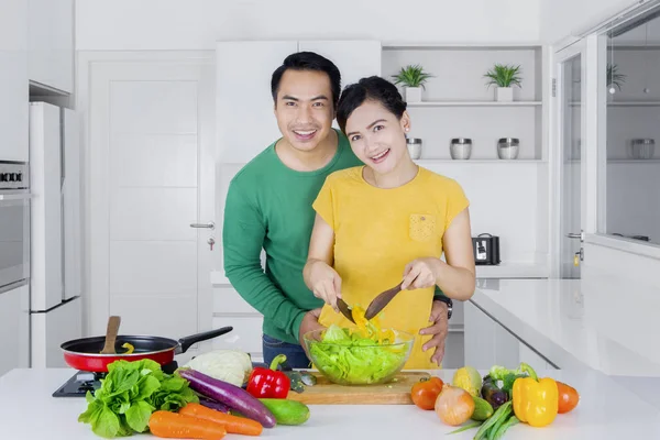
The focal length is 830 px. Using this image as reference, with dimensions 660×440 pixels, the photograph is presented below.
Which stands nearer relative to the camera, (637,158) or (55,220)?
(637,158)

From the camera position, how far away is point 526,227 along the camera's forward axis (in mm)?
5430

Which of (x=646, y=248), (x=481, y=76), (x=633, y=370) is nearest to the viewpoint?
(x=633, y=370)

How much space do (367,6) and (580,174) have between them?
1.71 metres

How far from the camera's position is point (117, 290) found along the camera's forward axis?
17.8 feet

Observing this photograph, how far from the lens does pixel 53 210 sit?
470cm

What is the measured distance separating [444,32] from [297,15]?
3.11ft

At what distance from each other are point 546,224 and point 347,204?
3207mm

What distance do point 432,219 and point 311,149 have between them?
42 cm

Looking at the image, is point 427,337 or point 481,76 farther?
point 481,76

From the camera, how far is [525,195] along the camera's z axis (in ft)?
17.8

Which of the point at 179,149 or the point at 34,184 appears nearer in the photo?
the point at 34,184

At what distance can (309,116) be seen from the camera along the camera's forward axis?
229cm

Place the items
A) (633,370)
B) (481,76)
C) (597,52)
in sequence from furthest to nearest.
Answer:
(481,76)
(597,52)
(633,370)

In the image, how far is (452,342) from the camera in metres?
5.31

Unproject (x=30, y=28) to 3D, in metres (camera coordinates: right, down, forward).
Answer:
(-1.67, -1.07, 4.60)

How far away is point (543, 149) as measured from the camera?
5.15 m

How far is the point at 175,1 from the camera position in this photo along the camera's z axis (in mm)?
5277

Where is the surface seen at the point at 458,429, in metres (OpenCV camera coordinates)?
(0.24, 0.39, 1.54)

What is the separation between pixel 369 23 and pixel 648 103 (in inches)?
81.9

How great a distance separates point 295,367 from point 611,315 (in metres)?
1.18

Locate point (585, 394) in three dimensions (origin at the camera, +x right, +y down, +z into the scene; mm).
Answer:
(560, 382, 1811)

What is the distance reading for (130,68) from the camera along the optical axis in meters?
5.40
